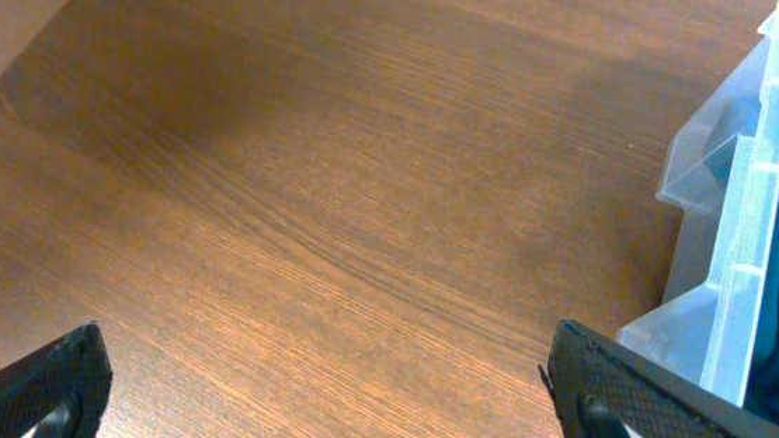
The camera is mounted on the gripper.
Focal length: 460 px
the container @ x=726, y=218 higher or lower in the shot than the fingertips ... higher
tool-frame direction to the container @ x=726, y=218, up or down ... down
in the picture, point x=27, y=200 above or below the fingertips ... above
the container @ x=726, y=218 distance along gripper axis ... 0.106 m
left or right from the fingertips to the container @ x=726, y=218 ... right
